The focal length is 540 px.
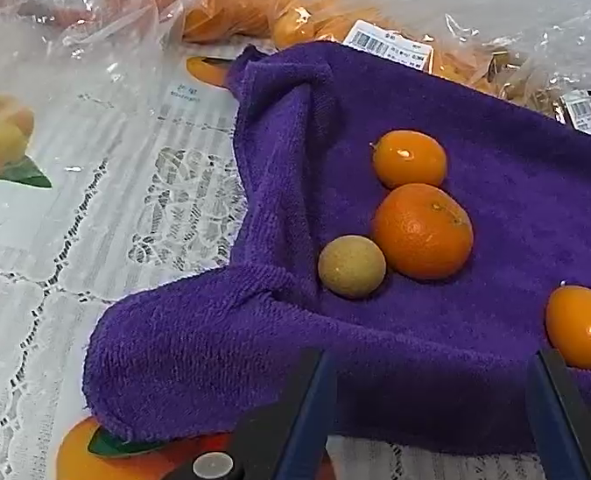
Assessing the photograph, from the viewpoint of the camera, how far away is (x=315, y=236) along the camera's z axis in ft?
0.740

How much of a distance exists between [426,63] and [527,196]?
0.114 m

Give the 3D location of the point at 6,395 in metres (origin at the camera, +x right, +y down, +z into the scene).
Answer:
(-0.093, 0.047, 0.146)

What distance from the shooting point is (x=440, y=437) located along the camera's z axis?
0.543ft

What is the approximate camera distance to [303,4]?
1.152ft

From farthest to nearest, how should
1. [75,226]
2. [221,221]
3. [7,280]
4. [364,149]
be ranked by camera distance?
[364,149] → [221,221] → [75,226] → [7,280]

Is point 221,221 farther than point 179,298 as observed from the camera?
Yes

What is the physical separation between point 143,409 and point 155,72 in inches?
8.32

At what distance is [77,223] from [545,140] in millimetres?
278

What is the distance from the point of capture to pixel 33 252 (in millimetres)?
188

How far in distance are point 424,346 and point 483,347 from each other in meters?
0.061

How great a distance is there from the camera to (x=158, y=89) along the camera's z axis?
0.287 m

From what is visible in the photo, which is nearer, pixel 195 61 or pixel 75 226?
pixel 75 226

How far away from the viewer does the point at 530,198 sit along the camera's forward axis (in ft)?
0.974

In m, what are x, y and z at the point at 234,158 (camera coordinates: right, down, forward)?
(-0.031, -0.039, 0.261)

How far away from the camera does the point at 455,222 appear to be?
21.0 centimetres

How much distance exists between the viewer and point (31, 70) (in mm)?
261

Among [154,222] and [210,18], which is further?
[210,18]

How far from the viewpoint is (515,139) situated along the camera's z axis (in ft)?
1.043

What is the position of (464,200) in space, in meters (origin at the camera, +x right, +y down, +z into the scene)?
(0.089, -0.021, 0.276)

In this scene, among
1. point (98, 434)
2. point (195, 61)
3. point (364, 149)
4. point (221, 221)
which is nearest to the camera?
point (98, 434)

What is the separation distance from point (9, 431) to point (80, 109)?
0.170 m

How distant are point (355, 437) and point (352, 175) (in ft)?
0.457
